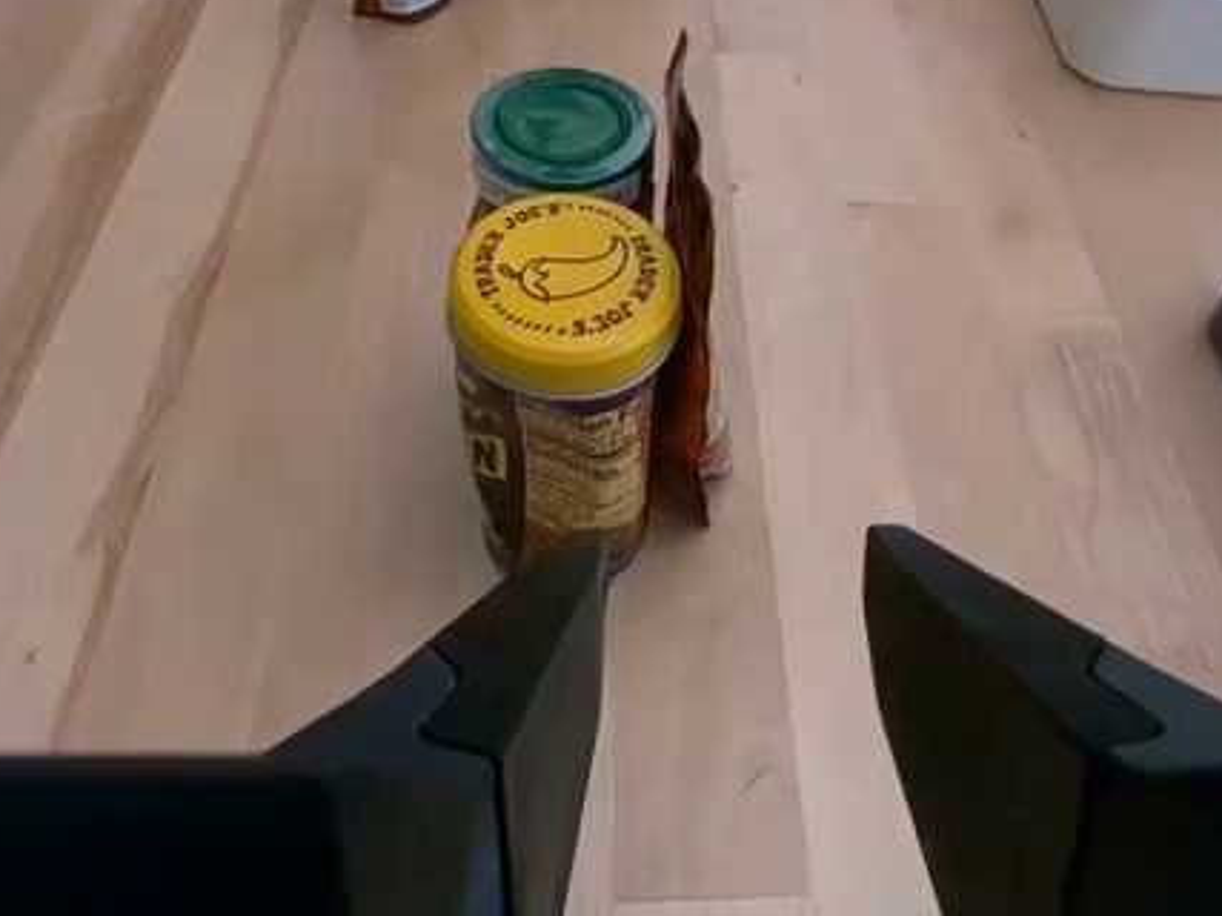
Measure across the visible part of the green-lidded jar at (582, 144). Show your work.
Actual span ≈ 4.2 cm
Endpoints: (473, 146), (654, 143)
Apparent span = √((654 − 473)² + (146 − 143)²) = 181 px
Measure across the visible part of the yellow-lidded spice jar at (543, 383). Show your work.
Actual span ≈ 4.2 cm
Endpoints: (459, 383), (653, 383)
Apparent span = 653 − 459 = 194 px
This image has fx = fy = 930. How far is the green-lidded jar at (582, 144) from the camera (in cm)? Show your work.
Depth = focal length × actual span / apparent span = 930 × 4.2 / 181 = 21.6 cm
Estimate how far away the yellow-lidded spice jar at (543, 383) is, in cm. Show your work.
Depth = focal length × actual span / apparent span = 930 × 4.2 / 194 = 20.1 cm
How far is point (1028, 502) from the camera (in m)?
0.29
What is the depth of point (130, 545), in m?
0.26
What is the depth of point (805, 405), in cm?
30.9
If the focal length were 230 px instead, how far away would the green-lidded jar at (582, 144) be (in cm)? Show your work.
Depth = focal length × actual span / apparent span = 230 × 4.2 / 181 = 5.3 cm
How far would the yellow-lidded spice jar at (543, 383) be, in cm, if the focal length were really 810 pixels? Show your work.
Depth = focal length × actual span / apparent span = 810 × 4.2 / 194 = 17.5 cm
